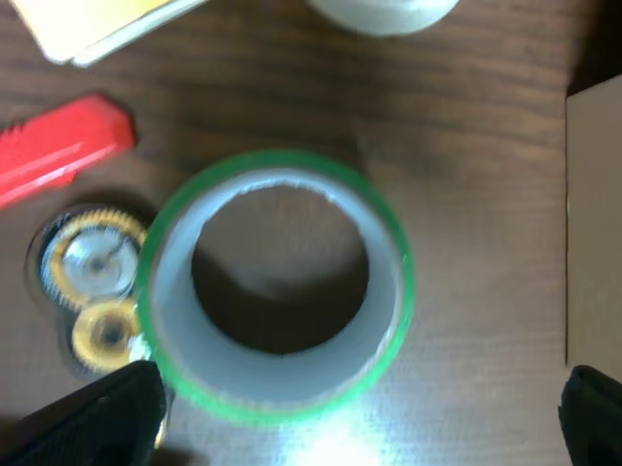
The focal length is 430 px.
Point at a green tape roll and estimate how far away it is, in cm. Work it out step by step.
Position in the image: (259, 387)
Endpoints: (223, 161), (326, 410)
Size in pixels = √((326 − 223)² + (410 − 161)²) = 269 px
Actual size ≈ 7.7 cm
Distance = focal length × actual size / size in pixels = 430 × 7.7 / 269 = 12.3 cm
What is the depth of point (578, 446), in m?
0.09
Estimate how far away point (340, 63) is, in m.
0.19
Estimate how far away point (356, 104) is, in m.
0.19
